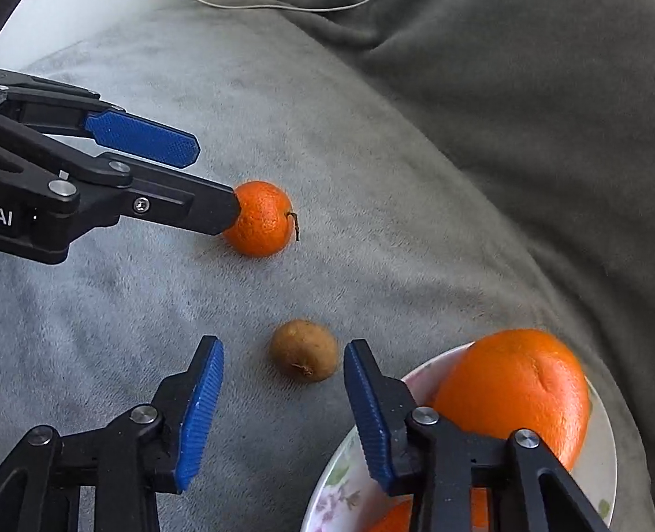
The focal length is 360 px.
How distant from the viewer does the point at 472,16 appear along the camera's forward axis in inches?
7.38

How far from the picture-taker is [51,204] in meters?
0.06

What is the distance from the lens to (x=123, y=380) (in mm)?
136

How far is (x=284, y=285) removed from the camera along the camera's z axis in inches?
6.79

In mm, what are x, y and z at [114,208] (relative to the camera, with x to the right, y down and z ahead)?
(-60, -16, 87)

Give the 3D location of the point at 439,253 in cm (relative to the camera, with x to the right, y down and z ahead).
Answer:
(6.4, -0.7, 19.8)

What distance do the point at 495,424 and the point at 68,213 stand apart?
5.21 inches

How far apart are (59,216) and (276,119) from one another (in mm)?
182

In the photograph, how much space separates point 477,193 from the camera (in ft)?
0.74

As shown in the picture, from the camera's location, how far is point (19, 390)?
11.6 cm

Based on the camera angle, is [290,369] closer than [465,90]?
Yes

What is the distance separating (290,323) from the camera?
0.15 metres

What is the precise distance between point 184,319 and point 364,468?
104 millimetres

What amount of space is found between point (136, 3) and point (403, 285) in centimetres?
37.9

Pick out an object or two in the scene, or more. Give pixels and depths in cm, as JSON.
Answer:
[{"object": "floral white plate", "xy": [324, 523], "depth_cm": 10.6}, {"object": "small orange mandarin", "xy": [259, 218], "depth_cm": 15.5}, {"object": "small brown fruit", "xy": [305, 358], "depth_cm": 13.8}]

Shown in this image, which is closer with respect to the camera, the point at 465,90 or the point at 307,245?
the point at 307,245

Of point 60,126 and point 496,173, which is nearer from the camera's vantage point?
point 60,126

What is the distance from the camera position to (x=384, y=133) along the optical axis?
23.4cm
